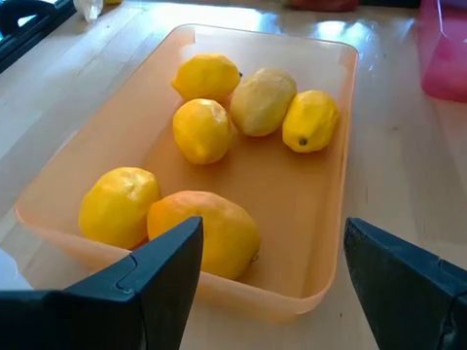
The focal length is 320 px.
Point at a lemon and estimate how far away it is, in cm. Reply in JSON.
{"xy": [123, 193], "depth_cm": 20.3}
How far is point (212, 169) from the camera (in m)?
0.283
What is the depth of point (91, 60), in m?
0.410
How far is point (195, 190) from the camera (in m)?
0.268
